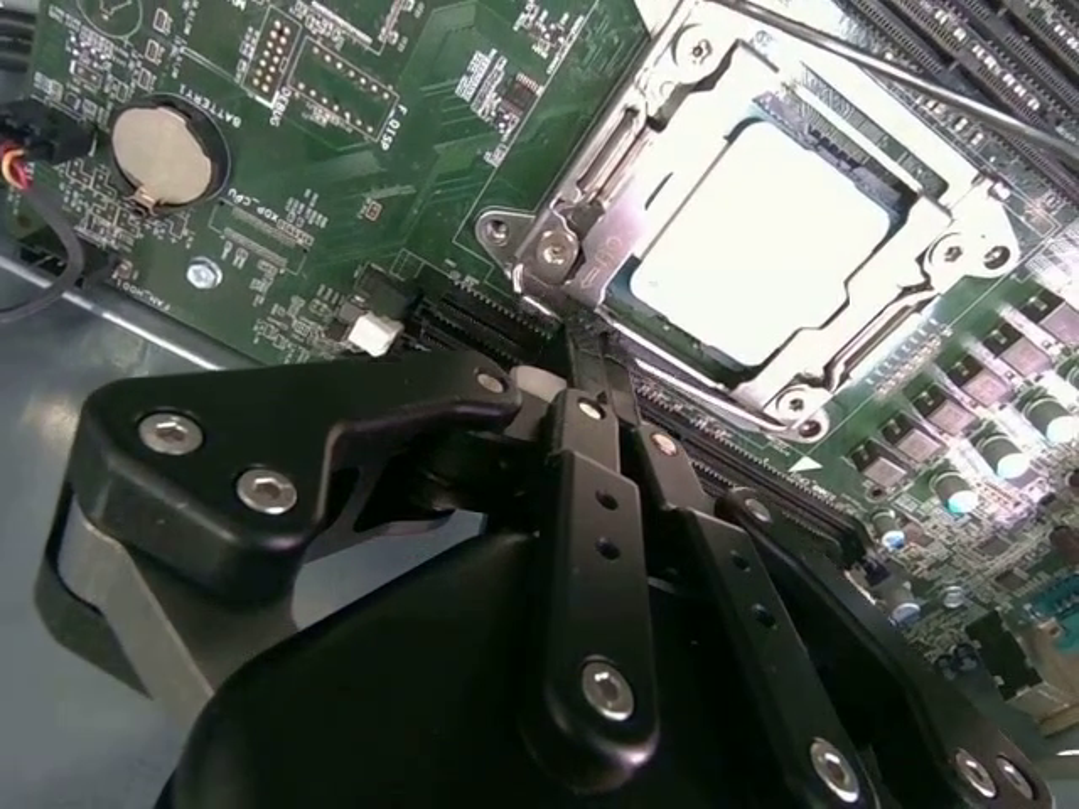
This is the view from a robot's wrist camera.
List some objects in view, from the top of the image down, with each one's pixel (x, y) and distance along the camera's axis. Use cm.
1. black memory slot: [916, 36]; 12.1 cm
2. black cable connector: [49, 135]; 12.9 cm
3. green motherboard: [359, 140]; 13.7 cm
4. silver CPU processor: [759, 214]; 13.4 cm
5. black memory slot: [422, 334]; 15.4 cm
6. silver cylindrical capacitor: [1047, 415]; 16.0 cm
7. silver cylindrical capacitor: [1007, 460]; 16.4 cm
8. silver cylindrical capacitor: [958, 496]; 17.1 cm
9. silver cylindrical capacitor: [887, 528]; 18.1 cm
10. silver cylindrical capacitor: [953, 597]; 20.1 cm
11. silver cylindrical capacitor: [897, 600]; 19.8 cm

